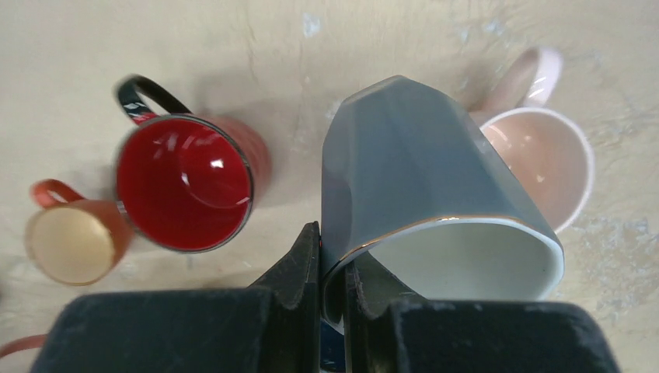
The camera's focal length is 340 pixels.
- What's the depth of the spot at (592, 99) in this frame?
- 28.2 cm
- Camera distance of the spot at (247, 99)?
- 27.9 cm
- Distance from the spot at (592, 99) to the spot at (609, 123)?
- 2.7 cm
- Which is further off, the spot at (162, 221) or the spot at (283, 114)?
- the spot at (283, 114)
- Let me know the depth of the spot at (263, 231).
- 30.5 cm
